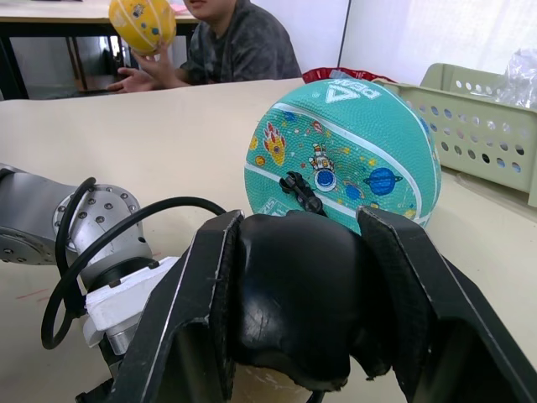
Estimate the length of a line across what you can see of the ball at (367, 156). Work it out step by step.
Real size ≈ 16.1 cm
Edge pixels: (253, 136), (440, 170)
Size in the image = √((440 - 253)² + (170 - 136)²) = 190 px
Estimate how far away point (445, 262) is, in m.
0.064
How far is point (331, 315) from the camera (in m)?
0.066
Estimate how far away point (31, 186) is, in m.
0.237
